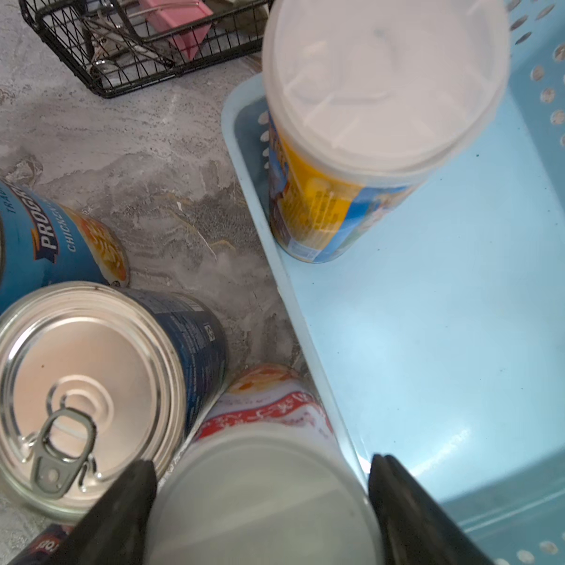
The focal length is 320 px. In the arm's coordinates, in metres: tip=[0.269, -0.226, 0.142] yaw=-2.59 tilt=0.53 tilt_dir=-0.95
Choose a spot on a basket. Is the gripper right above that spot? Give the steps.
Basket: pixel (510, 330)
Going straight down, the gripper lands at: (270, 376)
Offset right in the picture ~ 0.164 m
Offset up in the picture ~ 0.030 m
Picture right, in the arm's axes = (cos(yaw), sin(yaw)) = (cos(-2.59), sin(-2.59)) = (-0.852, -0.524)
Picture up, in the arm's axes = (-sin(yaw), cos(yaw)) = (0.524, -0.852)
Move = offset right * picture right + offset up * picture up = 0.164 * (-0.852, -0.524) + 0.030 * (0.524, -0.852) = (-0.124, -0.111) m
New position = tip + move = (0.269, -0.226) + (-0.124, -0.111) = (0.145, -0.337) m
Distance to move = sqrt((-0.124)**2 + (-0.111)**2) = 0.166 m
Lined up (within 0.02 m)? 0.166 >= 0.02, so no
